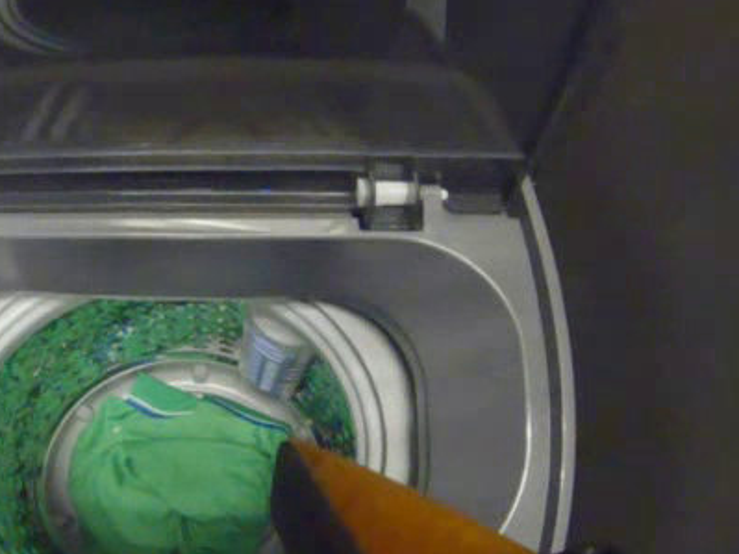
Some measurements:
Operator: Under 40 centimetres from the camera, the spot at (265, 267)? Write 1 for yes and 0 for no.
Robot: 1
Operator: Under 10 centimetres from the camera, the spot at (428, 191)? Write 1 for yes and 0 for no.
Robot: 0
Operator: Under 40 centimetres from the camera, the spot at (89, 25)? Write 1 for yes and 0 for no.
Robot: 1
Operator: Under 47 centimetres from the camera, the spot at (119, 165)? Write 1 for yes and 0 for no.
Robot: 1
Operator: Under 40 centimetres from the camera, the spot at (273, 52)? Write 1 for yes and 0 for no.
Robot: 1
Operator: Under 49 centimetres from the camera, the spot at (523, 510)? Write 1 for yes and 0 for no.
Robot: 1
